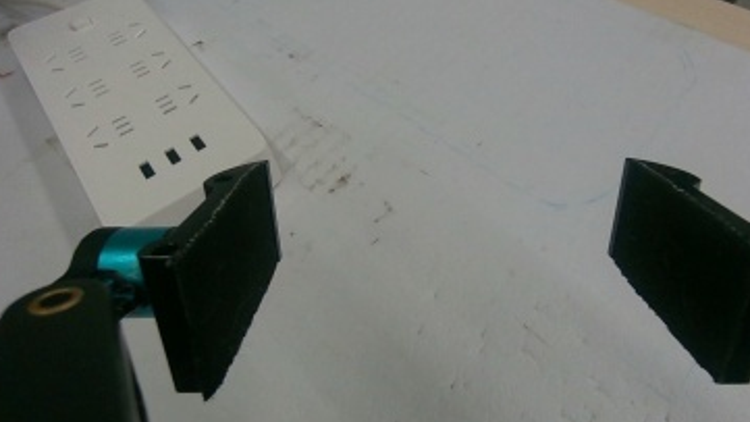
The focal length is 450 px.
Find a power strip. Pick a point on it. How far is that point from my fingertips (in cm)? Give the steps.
Where the fingertips would meet: at (444, 238), depth ≈ 11.2 cm
Power strip: at (134, 88), depth ≈ 26.4 cm
Forward = object depth − fingertip depth = 26.4 − 11.2 = 15.2 cm
Right of the fingertips ≈ -17.0 cm
Down from the fingertips ≈ -7.9 cm
Straight-line distance = √(forward² + right² + down²) = √(15.2² + (-17.0)² + (-7.9)²) = 24.1 cm
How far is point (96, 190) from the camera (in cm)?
22.1
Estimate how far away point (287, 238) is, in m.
0.236
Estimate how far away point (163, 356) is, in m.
0.202
